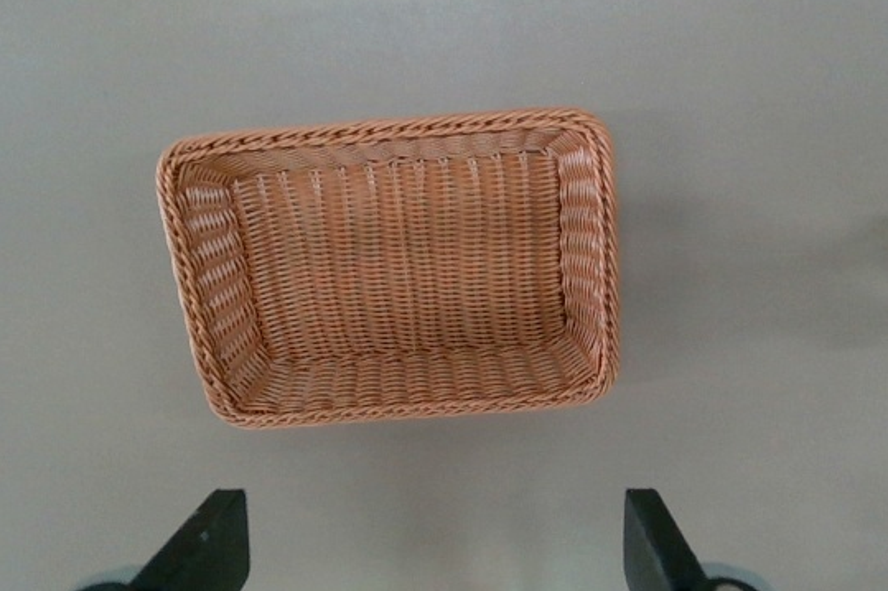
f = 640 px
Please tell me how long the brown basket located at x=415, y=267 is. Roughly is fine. about 339 mm
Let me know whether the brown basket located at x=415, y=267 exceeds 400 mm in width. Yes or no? no
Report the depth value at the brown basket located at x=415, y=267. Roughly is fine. about 554 mm
